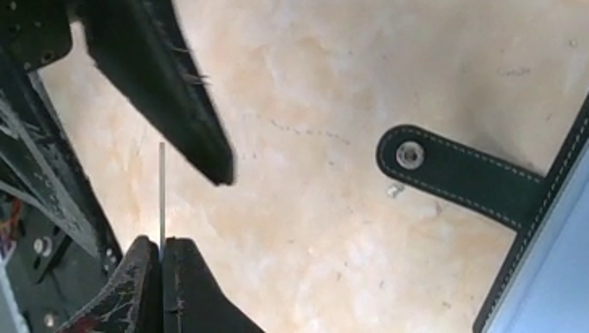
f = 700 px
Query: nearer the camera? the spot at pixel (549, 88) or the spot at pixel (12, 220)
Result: The spot at pixel (549, 88)
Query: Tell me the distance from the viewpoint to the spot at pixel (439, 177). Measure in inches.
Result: 10.4 inches
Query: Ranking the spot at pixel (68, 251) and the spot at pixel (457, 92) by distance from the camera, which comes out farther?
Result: The spot at pixel (68, 251)
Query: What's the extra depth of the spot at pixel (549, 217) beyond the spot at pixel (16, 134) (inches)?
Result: 2.7 inches
